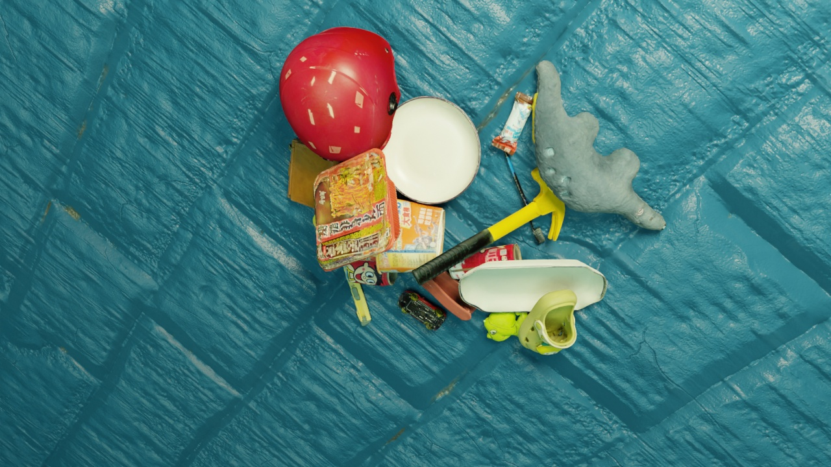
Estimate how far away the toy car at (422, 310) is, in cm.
124.1
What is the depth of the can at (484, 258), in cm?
113.9
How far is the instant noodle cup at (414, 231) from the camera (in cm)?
111.6
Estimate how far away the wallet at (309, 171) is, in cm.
118.2
